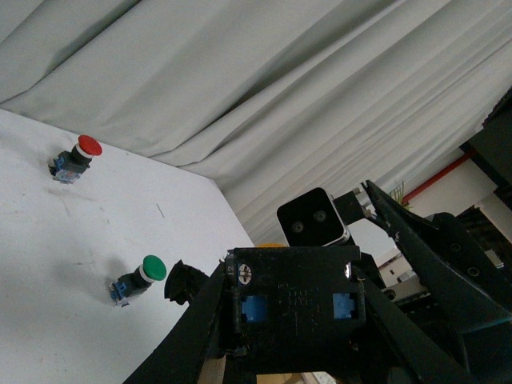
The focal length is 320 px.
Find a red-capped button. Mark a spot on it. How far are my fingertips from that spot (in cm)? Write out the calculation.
Where the fingertips would meet: pixel (284, 263), depth ≈ 10.2 cm
Red-capped button: pixel (90, 146), depth ≈ 46.8 cm
Forward = object depth - fingertip depth = 46.8 - 10.2 = 36.6 cm
Right of the fingertips ≈ -25.4 cm
Down from the fingertips ≈ -9.6 cm
Distance = √(forward² + right² + down²) = √(36.6² + (-25.4)² + (-9.6)²) = 45.6 cm
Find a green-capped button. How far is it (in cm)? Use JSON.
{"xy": [154, 266], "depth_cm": 42.6}
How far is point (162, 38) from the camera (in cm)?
47.6
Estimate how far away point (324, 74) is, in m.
0.77
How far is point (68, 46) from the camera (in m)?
0.42
